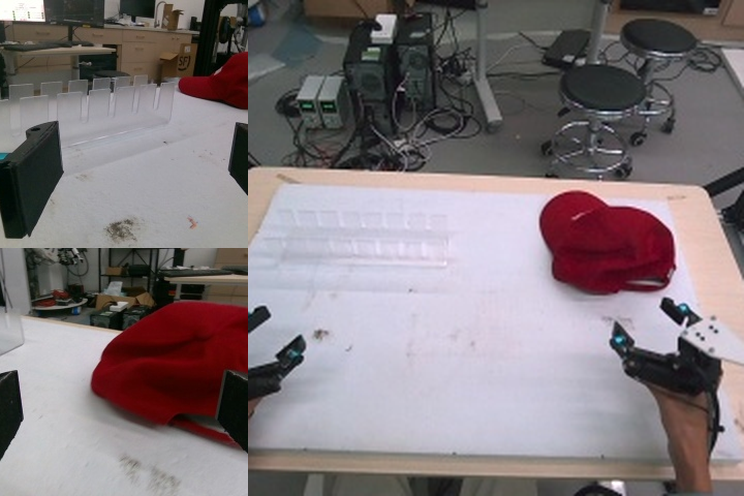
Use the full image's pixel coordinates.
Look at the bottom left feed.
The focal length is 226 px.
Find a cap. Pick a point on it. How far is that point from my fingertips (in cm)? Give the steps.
Where the fingertips would meet: at (112, 384), depth ≈ 11.2 cm
Cap: at (195, 359), depth ≈ 19.6 cm
Ahead = object depth - fingertip depth = 19.6 - 11.2 = 8.4 cm
Right of the fingertips ≈ 8.0 cm
Down from the fingertips ≈ -1.8 cm
Distance = sqrt(ahead^2 + right^2 + down^2) = sqrt(8.4^2 + 8.0^2 + (-1.8)^2) = 11.7 cm
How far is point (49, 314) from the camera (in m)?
2.982
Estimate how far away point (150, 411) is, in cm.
21.3
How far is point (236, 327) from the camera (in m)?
0.203
